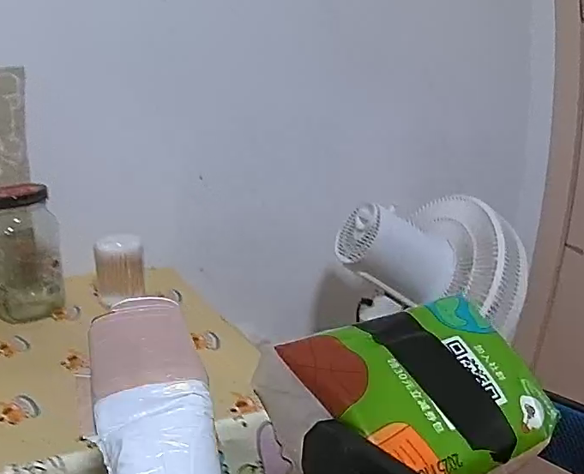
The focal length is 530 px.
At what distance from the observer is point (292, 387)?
0.12 meters

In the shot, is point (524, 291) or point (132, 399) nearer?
point (132, 399)

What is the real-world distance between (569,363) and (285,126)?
820mm

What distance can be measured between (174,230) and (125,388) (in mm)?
597

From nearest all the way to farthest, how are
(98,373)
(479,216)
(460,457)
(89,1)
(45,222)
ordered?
(460,457) → (98,373) → (45,222) → (89,1) → (479,216)

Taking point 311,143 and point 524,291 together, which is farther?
point 311,143

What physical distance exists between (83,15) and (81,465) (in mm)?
563

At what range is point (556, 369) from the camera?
110.0 cm

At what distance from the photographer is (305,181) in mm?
808

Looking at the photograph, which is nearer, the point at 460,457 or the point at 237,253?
the point at 460,457

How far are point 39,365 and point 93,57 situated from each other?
38.3 cm

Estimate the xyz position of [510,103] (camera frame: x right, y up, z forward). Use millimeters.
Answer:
(469, 303, 1039)

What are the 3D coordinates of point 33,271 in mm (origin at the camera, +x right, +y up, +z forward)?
(-262, -27, 496)

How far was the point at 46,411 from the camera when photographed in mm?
354

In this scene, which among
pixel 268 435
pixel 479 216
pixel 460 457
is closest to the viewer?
pixel 460 457

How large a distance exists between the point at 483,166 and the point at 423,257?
42.5 cm

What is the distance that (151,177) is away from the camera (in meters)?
0.67

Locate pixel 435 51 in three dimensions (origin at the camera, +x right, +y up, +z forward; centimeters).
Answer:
(26.6, 34.0, 89.3)

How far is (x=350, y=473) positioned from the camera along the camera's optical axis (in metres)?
0.10

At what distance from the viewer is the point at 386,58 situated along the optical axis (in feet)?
2.74

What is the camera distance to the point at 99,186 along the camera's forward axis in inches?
25.00

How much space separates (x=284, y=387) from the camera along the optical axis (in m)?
0.12

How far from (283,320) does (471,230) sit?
0.33m
